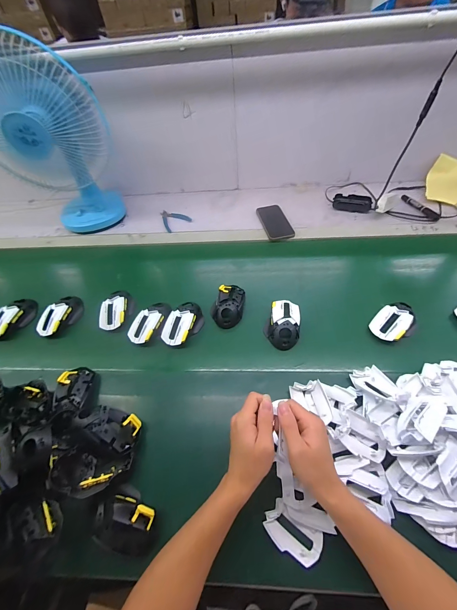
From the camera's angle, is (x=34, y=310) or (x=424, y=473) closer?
(x=424, y=473)

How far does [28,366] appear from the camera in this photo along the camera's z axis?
57.0 centimetres

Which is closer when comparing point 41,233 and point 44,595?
point 44,595

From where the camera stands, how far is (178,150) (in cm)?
93.1

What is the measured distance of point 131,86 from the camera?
0.812 metres

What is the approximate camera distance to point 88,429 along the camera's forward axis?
427 mm

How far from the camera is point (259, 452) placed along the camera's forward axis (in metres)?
0.337

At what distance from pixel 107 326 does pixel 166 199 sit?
514 millimetres

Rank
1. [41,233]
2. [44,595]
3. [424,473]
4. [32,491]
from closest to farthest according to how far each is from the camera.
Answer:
[424,473], [32,491], [44,595], [41,233]

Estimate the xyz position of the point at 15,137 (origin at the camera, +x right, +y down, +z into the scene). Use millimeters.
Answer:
(-479, -375, 593)

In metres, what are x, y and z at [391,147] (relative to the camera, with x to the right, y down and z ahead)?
(0.491, -0.475, 0.796)

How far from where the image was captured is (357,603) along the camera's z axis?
41.9 centimetres

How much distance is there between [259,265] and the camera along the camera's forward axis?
2.318 ft

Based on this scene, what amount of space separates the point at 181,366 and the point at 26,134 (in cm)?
61.8

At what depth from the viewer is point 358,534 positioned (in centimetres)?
31.2

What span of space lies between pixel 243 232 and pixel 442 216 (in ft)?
1.853

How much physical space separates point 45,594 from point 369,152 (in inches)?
55.07

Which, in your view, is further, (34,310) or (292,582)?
(34,310)

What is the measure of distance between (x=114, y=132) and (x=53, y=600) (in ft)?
3.937

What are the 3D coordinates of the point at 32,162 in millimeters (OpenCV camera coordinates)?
(-492, -359, 666)

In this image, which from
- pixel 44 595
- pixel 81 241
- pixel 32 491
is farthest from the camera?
pixel 81 241

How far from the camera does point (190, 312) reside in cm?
59.1

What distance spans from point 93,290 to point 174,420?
405mm
